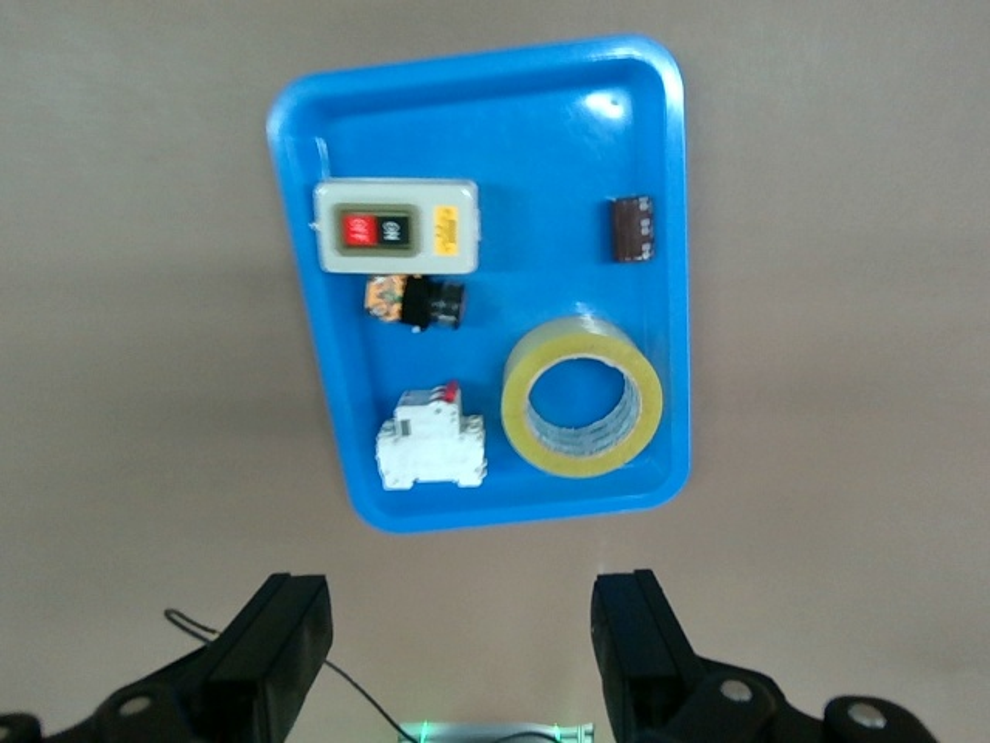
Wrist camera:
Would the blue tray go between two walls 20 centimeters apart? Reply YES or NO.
NO.
